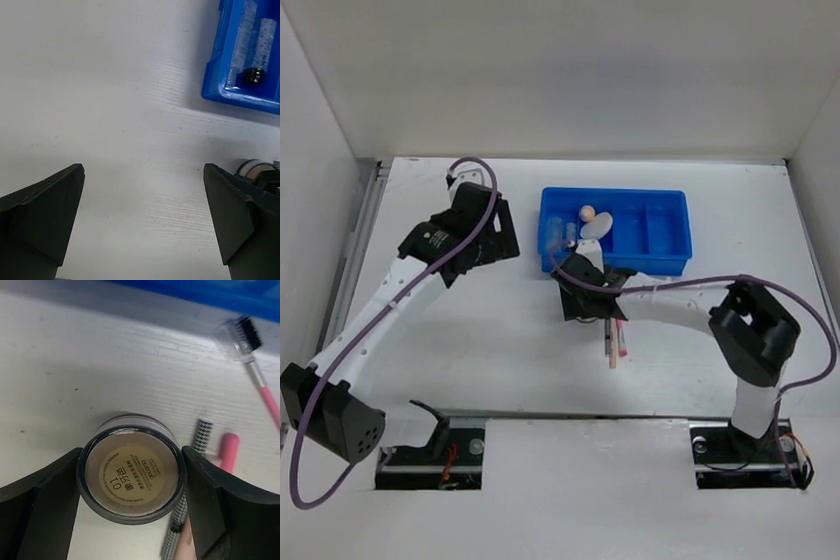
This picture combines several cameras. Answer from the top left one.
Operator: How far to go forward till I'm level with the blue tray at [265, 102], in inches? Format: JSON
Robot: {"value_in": 5.3}
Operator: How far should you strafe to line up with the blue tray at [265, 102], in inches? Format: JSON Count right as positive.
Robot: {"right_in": 5.9}
